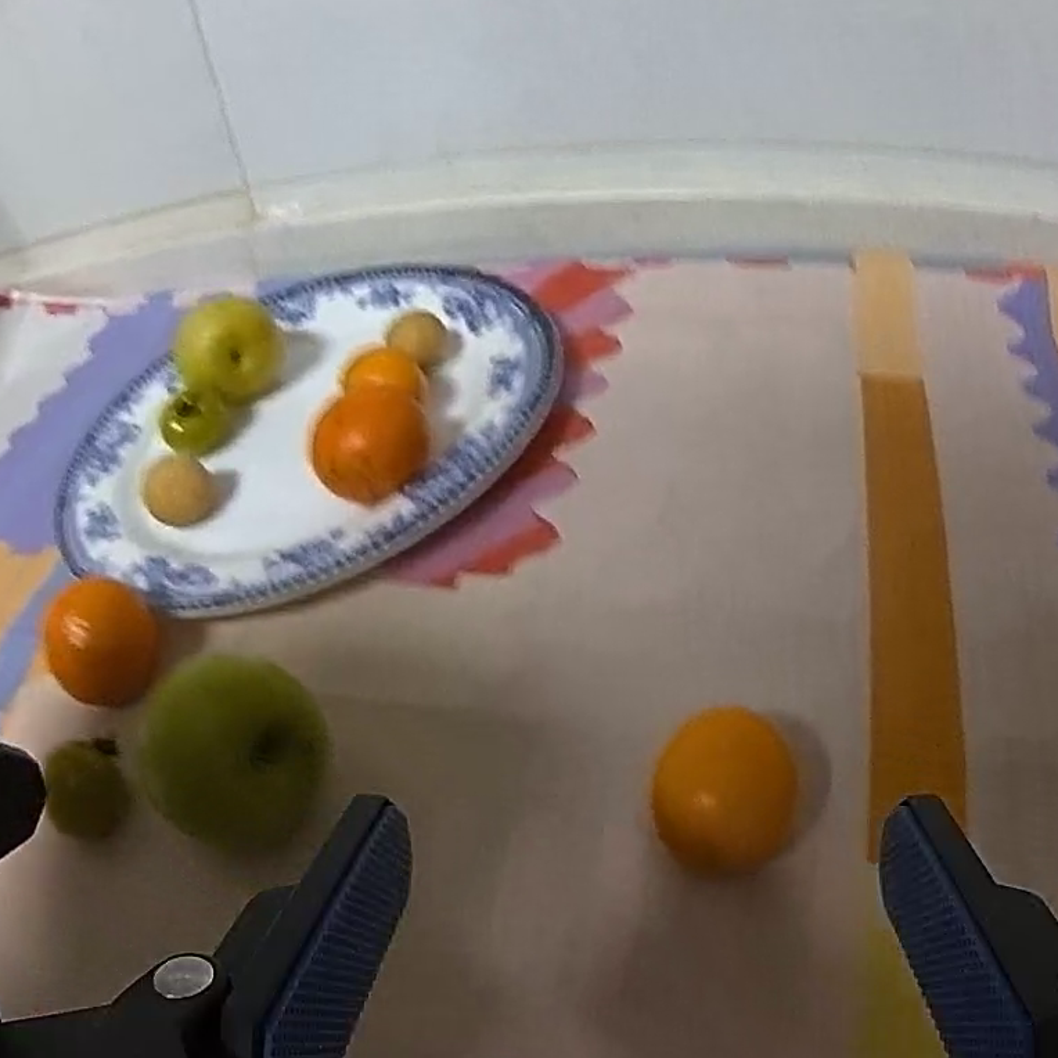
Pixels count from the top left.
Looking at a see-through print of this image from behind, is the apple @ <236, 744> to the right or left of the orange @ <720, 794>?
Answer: right
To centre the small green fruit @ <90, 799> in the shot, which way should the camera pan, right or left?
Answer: left
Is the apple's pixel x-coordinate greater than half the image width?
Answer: no
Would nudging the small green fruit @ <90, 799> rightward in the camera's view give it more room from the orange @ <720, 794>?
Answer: no
